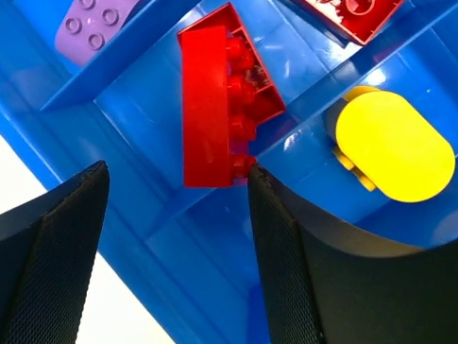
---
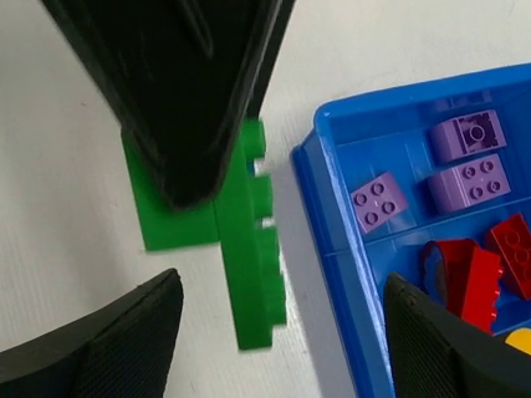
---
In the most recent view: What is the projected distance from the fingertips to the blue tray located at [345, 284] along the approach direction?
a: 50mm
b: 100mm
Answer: b: 100mm
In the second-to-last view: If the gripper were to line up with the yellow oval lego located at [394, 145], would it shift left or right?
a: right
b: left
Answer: a: right
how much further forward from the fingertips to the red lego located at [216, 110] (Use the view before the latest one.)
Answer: 16mm
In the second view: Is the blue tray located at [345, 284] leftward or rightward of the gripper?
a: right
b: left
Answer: a: right
